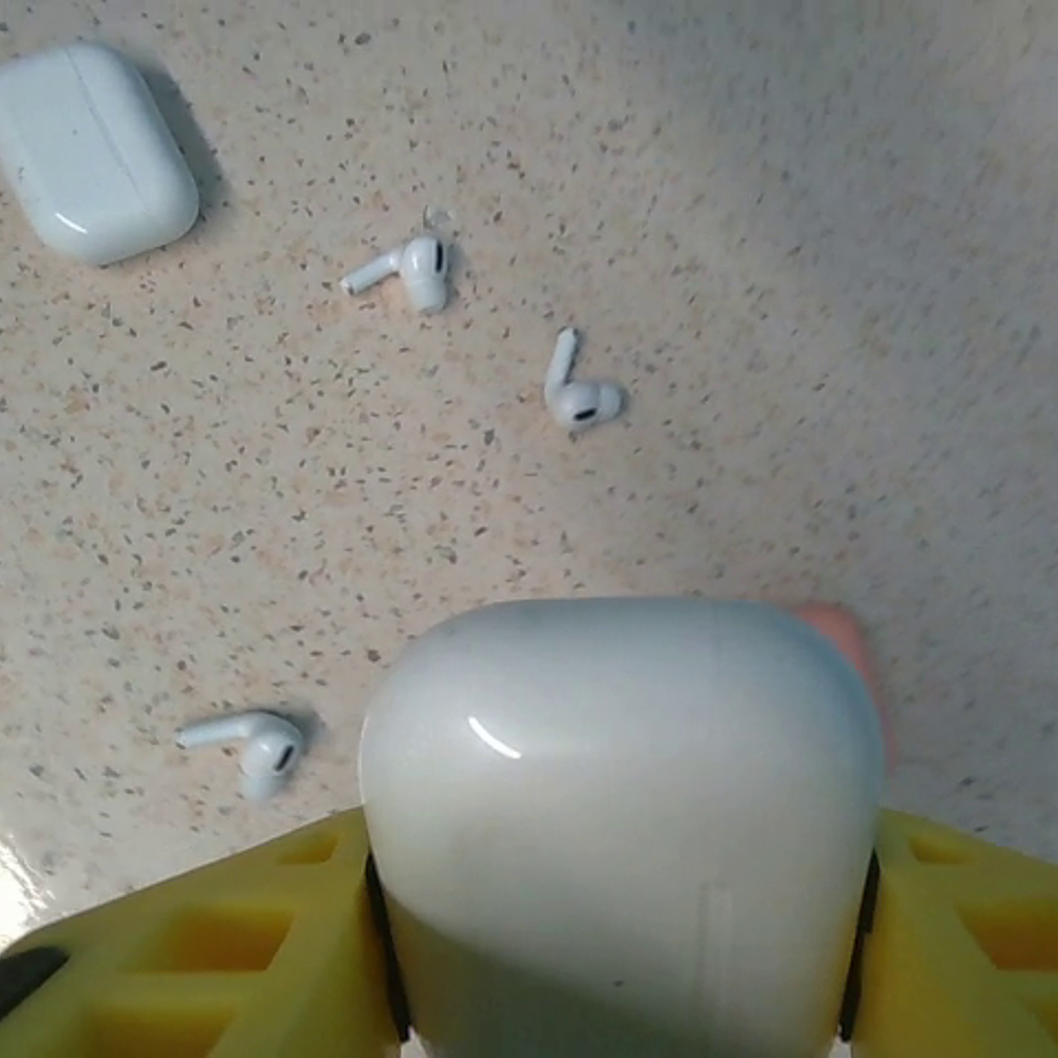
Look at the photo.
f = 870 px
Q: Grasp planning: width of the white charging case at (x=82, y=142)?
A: 0.043 metres.
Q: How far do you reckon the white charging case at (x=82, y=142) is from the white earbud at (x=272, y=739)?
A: 0.171 metres.
